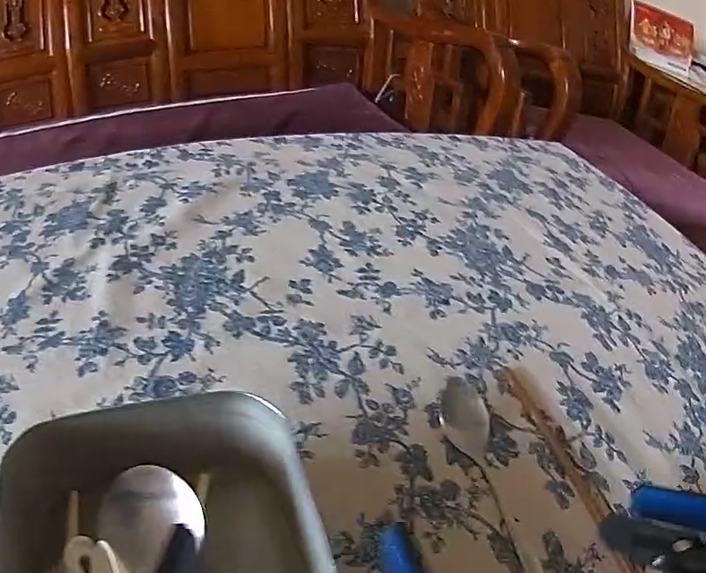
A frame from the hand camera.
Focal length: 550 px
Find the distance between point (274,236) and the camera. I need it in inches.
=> Roughly 18 in.
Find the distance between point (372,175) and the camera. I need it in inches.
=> Roughly 23 in.
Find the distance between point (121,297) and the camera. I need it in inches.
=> Roughly 14 in.
